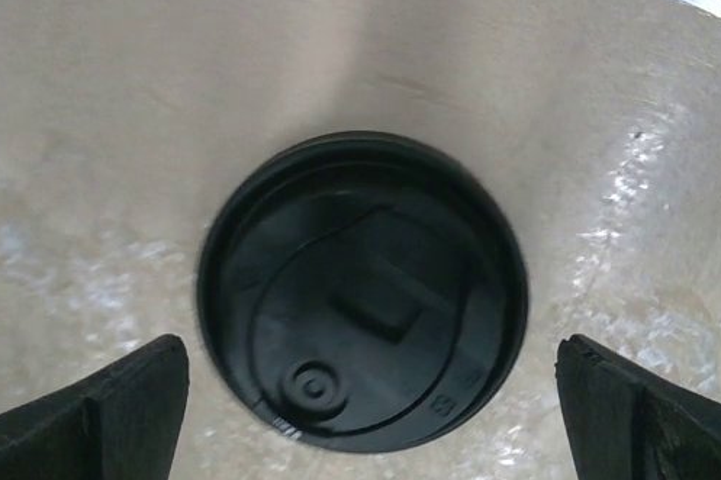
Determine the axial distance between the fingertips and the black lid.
23 millimetres
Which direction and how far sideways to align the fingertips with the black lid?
3 millimetres left
